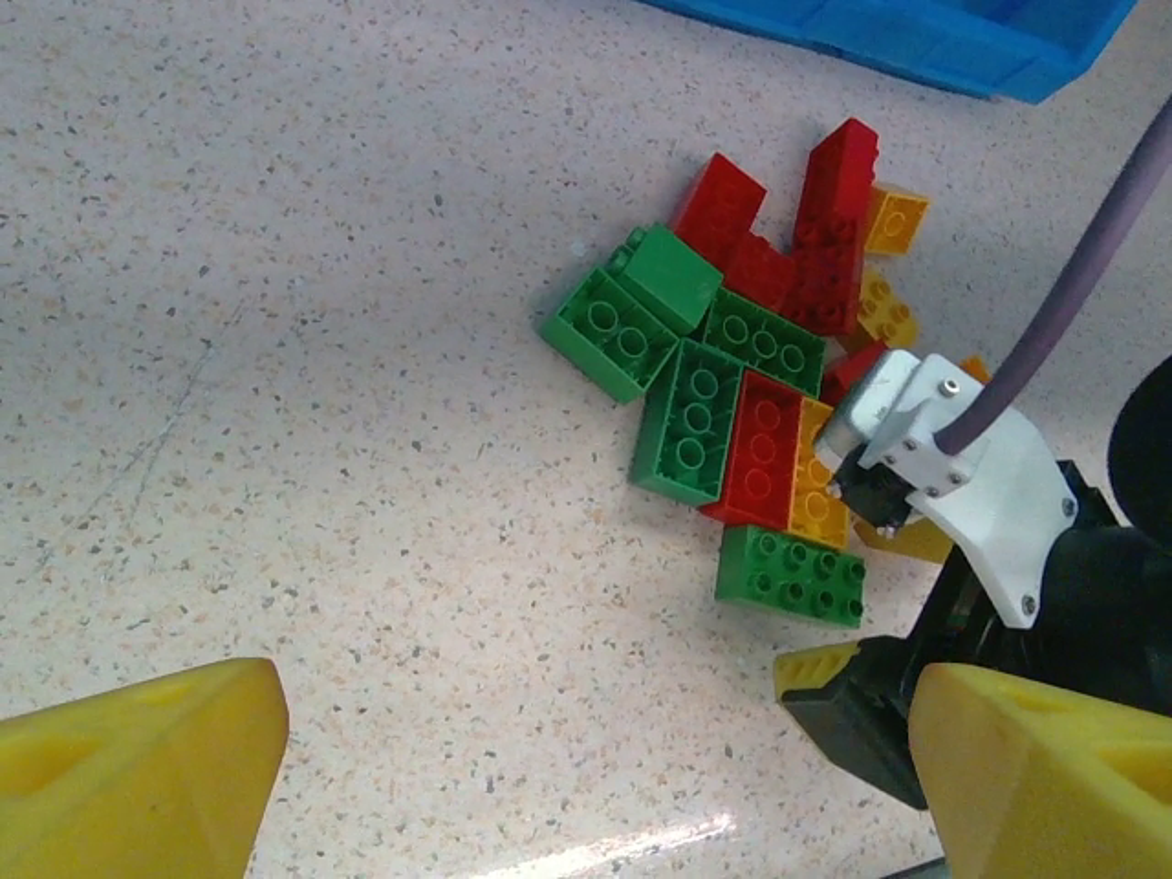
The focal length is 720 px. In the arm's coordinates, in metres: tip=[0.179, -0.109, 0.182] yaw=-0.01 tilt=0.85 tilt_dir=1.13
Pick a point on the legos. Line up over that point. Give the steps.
Legos: at (733, 396)
Going straight down, the gripper lands at: (383, 660)
Offset right in the image ≈ 0.132 m
Offset up in the image ≈ 0.107 m
Image right, in the arm's axes = (cos(yaw), sin(yaw)) = (cos(-0.01), sin(-0.01)) = (1.000, -0.010)
Image up, in the arm's axes = (-sin(yaw), cos(yaw)) = (0.010, 1.000)
Move = offset right × image right + offset up × image up = 0.132 × (1.000, -0.010) + 0.107 × (0.010, 1.000) = (0.133, 0.106) m
Goal = tip + move = (0.179, -0.109) + (0.133, 0.106) = (0.312, -0.003) m
Length of the move = √(0.133² + 0.106²) = 0.170 m
Lined up before moving (within 0.02 m)? 0.170 ≥ 0.02, so no
